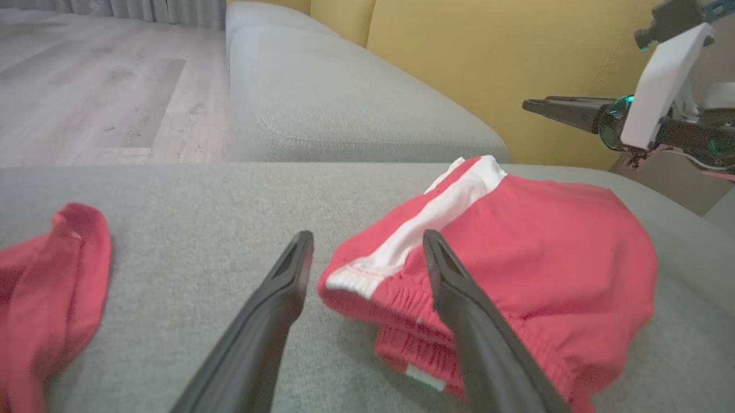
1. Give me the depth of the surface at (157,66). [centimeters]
around 152.7 cm
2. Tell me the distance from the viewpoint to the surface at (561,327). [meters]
around 0.111 m
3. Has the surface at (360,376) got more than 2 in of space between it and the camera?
yes
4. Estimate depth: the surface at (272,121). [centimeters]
around 44.8 cm
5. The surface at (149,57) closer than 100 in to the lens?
yes
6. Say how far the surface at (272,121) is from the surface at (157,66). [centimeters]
around 165.3 cm
